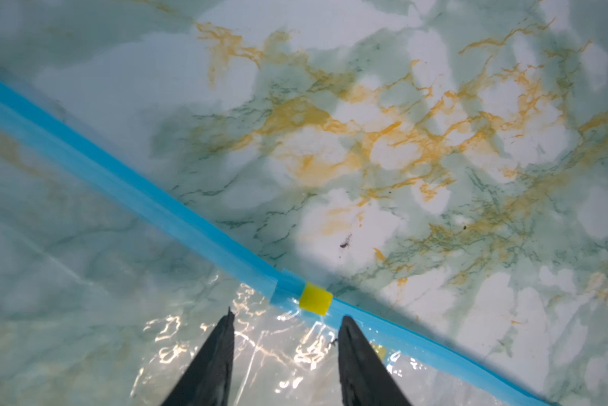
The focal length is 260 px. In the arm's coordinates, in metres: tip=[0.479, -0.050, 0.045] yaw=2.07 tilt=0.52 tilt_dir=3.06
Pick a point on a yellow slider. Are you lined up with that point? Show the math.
Yellow slider: pixel (315, 298)
Going straight down, the gripper lands at: (263, 294)
Gap right in the picture ≈ 0.024 m
Gap up in the picture ≈ -0.002 m
Picture right, in the arm's axes = (cos(yaw), sin(yaw)) = (cos(2.07), sin(2.07)) = (-0.479, 0.878)
Picture up, in the arm's axes = (-sin(yaw), cos(yaw)) = (-0.878, -0.479)
Move = gap right × picture right + gap up × picture up = 0.024 × (-0.479, 0.878) + (-0.002) × (-0.878, -0.479) = (-0.010, 0.022) m
Target = tip + move = (0.479, -0.050) + (-0.010, 0.022) = (0.469, -0.028) m
Length of the move = √((-0.010)² + 0.022²) = 0.024 m
Lined up (within 0.02 m)? 0.024 ≥ 0.02, so no
